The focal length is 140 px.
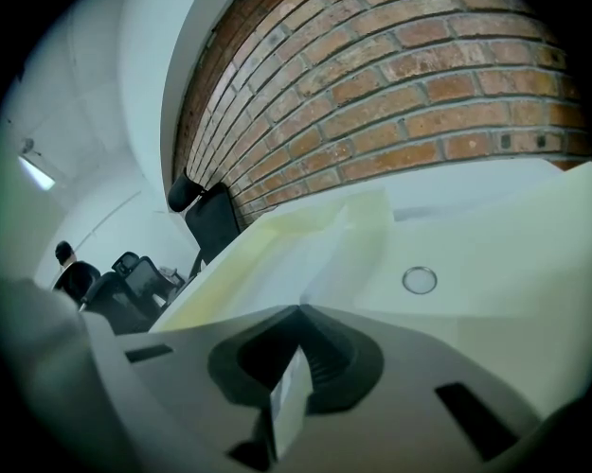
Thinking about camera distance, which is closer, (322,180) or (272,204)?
(322,180)

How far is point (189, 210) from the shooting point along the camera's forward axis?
2.922 ft

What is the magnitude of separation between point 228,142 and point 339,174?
18.74 inches

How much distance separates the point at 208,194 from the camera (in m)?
0.79

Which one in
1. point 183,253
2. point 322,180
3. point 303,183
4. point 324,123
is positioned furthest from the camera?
point 183,253

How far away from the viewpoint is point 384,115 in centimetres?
21.3

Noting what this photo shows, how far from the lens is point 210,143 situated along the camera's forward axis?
0.56 meters

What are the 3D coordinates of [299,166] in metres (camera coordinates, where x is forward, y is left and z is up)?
(0.413, -0.011, 0.218)

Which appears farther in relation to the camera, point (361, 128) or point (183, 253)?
point (183, 253)

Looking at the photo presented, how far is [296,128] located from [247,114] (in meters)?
0.19

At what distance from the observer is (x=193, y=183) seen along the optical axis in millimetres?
643

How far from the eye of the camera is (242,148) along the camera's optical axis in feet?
1.58

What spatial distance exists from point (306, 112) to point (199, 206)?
0.88m

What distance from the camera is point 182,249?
2.44m

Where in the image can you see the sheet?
(290, 390)

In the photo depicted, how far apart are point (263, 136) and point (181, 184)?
598 millimetres

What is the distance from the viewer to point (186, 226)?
2472 mm

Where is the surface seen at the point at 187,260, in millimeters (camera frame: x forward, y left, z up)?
(2491, 2217, -500)
